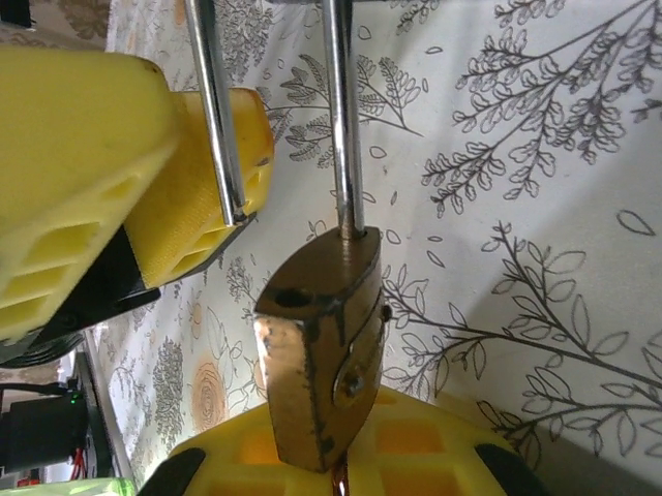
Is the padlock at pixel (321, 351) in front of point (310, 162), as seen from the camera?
yes
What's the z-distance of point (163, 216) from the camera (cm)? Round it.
9 cm
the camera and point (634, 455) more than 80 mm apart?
no
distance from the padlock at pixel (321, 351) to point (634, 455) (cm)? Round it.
5 cm
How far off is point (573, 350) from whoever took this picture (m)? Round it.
0.07 m
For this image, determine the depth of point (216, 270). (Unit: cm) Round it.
18 cm
